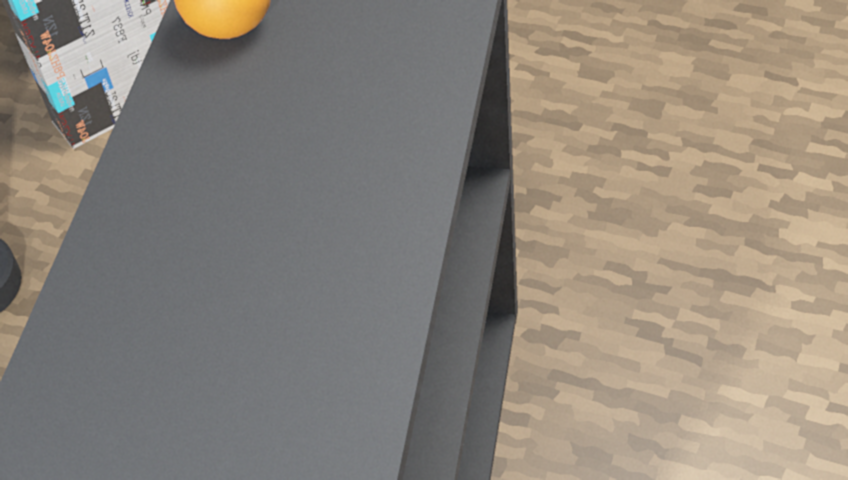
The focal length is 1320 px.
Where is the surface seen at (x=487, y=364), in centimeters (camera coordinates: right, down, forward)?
(5.7, 11.1, 117.8)

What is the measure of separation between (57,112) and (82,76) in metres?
0.05

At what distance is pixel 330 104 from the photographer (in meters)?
0.84

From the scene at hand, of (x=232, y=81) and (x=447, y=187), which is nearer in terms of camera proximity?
(x=447, y=187)

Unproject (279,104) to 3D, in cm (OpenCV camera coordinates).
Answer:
(-9.3, -8.7, 84.3)

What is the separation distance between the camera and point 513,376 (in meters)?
1.19

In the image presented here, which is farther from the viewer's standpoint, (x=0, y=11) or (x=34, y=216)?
(x=0, y=11)

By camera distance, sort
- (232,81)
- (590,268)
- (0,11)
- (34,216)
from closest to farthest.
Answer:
(232,81) < (590,268) < (34,216) < (0,11)

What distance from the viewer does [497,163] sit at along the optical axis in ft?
3.47

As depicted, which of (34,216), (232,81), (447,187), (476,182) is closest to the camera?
(447,187)

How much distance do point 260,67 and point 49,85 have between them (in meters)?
0.55

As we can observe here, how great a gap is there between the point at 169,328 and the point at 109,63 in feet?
2.30

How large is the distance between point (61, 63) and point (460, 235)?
535 mm

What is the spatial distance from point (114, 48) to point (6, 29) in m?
0.26

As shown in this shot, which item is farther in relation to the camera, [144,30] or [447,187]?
[144,30]

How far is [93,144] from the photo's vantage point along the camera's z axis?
4.644ft

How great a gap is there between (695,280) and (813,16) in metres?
0.40

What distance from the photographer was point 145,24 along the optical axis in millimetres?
1367

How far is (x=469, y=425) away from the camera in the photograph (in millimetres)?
1139

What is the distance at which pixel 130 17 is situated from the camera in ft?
4.43

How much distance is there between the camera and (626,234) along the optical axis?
4.201ft

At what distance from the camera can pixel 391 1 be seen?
0.90 m

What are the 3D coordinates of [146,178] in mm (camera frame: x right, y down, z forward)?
(-171, -38, 810)
